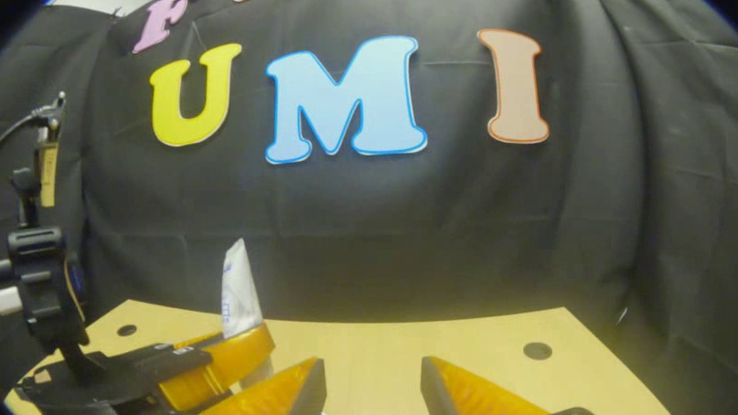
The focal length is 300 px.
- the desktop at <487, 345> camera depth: 412 millimeters
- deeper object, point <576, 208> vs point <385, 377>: Point <576, 208>
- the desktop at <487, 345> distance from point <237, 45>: 984 millimeters
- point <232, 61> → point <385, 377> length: 878 millimeters
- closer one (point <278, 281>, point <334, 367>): Point <334, 367>
